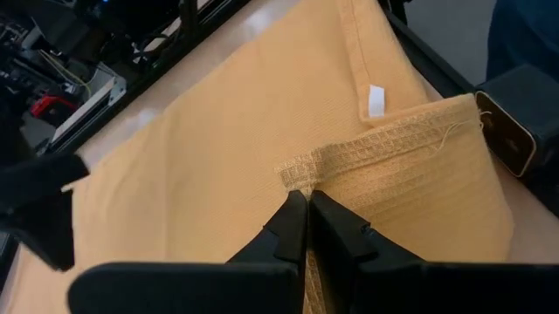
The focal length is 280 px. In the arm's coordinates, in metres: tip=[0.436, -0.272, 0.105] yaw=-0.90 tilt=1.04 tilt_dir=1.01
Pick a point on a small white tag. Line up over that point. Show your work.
Small white tag: at (376, 99)
Spot straight below the gripper: (378, 267)
Offset right in the image ≈ 0.027 m
Offset up in the image ≈ 0.128 m
Image right, in the arm's axes = (cos(yaw), sin(yaw)) = (cos(-0.90), sin(-0.90)) = (0.622, -0.783)
Image up, in the arm's axes = (-sin(yaw), cos(yaw)) = (0.783, 0.622)
Move = offset right × image right + offset up × image up = 0.027 × (0.622, -0.783) + 0.128 × (0.783, 0.622) = (0.117, 0.058) m
Target = tip + move = (0.436, -0.272) + (0.117, 0.058) = (0.553, -0.214) m
Distance to move = √(0.117² + 0.058²) = 0.131 m
Already lined up (within 0.02 m)? 0.131 ≥ 0.02, so no
